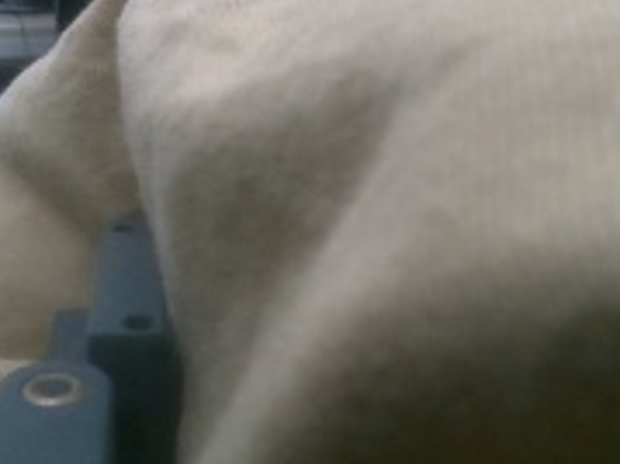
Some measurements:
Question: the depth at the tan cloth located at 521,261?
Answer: roughly 5.8 cm

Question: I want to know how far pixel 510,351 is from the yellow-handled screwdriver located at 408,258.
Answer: This image doesn't seem to have a yellow-handled screwdriver in it.

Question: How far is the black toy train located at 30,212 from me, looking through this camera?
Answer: I don't see the black toy train anywhere in the frame.

